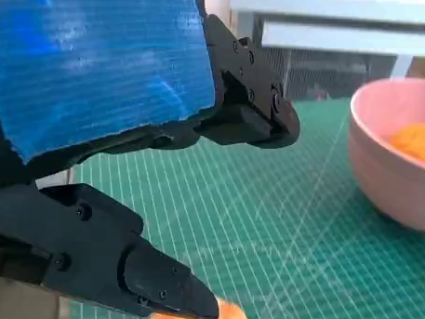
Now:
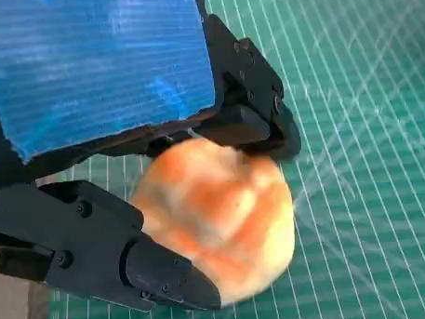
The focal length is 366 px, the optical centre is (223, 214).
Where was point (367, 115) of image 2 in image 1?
[298, 264]
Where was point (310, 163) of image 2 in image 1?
[262, 302]
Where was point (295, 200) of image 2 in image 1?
out of view
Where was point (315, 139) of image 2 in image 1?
[264, 283]
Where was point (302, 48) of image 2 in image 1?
[248, 217]
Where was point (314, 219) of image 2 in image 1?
out of view
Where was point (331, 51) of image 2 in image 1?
[268, 218]
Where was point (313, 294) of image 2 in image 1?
out of view
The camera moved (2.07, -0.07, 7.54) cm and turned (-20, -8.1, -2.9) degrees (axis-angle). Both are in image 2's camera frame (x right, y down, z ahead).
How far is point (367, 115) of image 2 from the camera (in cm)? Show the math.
Match in image 1: (298, 264)
Lens distortion: small
With the camera's turn undone = (298, 264) rotated by (20, 8.1, 2.9) degrees = (356, 139)
Parallax in y = 139 - 115 = 24 px
Pixels from centre = 139 - 214 = -75 px
Depth = (focal length * move down - pixels from centre * move ahead) / parallax = (366 * (-0.07) - (-75) * 7.54) / 24 = (-25.62 - (-565.5)) / 24 = 539.88 / 24 = 22.5 cm
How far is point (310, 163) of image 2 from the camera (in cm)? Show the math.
Match in image 1: (262, 302)
Lens distortion: small
With the camera's turn undone = (262, 302) rotated by (20, 8.1, 2.9) degrees = (313, 176)
Parallax in y = 176 - 163 = 13 px
Pixels from centre = 176 - 214 = -38 px
Depth = (focal length * move down - pixels from centre * move ahead) / parallax = (366 * (-0.07) - (-38) * 7.54) / 13 = (-25.62 - (-286.52)) / 13 = 260.9 / 13 = 20.1 cm
